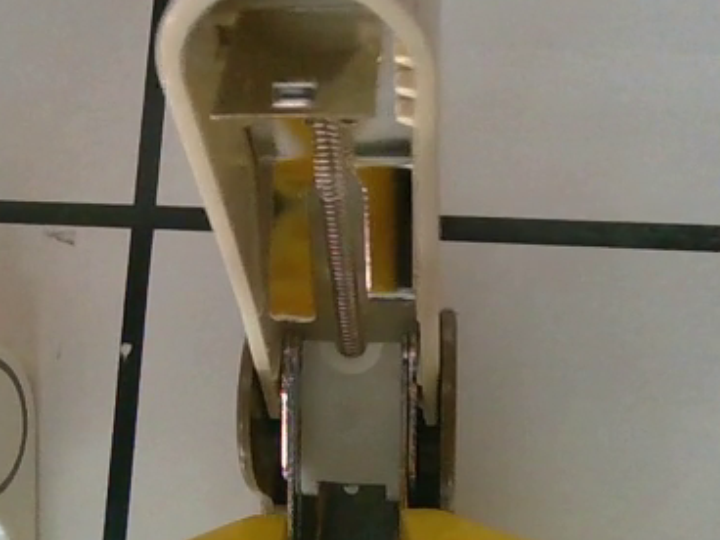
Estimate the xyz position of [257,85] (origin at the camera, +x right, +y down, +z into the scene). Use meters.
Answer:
(-0.008, -0.015, 0.061)

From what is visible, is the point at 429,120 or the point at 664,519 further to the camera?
the point at 664,519

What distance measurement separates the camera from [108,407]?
12.4 centimetres

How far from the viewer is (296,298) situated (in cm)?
8.7

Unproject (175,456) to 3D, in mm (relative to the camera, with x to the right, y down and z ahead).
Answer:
(-29, 30, 122)

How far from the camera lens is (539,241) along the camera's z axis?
0.119m

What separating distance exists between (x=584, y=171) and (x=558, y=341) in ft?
0.086

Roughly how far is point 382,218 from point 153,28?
7.5 centimetres

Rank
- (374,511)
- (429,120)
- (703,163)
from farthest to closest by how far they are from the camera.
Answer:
1. (703,163)
2. (374,511)
3. (429,120)

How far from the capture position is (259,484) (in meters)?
0.099

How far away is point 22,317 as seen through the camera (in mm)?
128

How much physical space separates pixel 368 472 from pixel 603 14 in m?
0.079

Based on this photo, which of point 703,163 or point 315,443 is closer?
point 315,443

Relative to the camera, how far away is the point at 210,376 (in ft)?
0.402

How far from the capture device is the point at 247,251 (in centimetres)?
7.7

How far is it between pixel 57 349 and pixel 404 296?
69 mm

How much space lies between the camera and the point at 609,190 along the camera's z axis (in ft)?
0.388

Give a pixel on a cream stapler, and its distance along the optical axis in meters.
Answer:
(308,26), 0.060 meters
